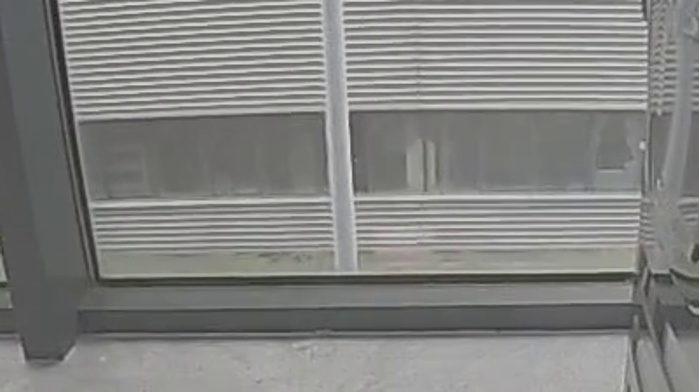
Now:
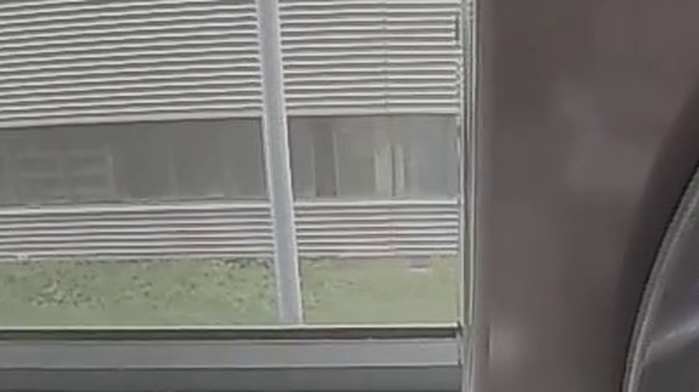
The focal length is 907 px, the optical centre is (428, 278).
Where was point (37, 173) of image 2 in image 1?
[208, 132]
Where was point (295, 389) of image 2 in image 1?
[440, 328]
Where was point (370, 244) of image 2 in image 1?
[508, 199]
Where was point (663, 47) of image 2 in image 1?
out of view
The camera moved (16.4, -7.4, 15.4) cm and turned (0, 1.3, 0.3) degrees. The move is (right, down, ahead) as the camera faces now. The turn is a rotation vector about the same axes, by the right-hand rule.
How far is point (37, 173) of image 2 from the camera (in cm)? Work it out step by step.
Same point in image 1: (208, 132)
Lens distortion: too large to triangulate
Depth by eye: about 114.2 cm
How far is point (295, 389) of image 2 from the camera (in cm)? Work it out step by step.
Same point in image 1: (440, 328)
Lens distortion: small
Corrected for the turn = (440, 328) rotated by (0, -1.3, -0.3) degrees = (420, 328)
Shift in x = 420 - 295 = 125 px
Pixels from centre = 420 - 428 = -8 px
Depth = (focal length * move right - pixels from centre * move ahead) / shift = (907 * 16.4 - (-8) * 15.4) / 125 = (14874.8 - (-123.2)) / 125 = 14998 / 125 = 120.0 cm
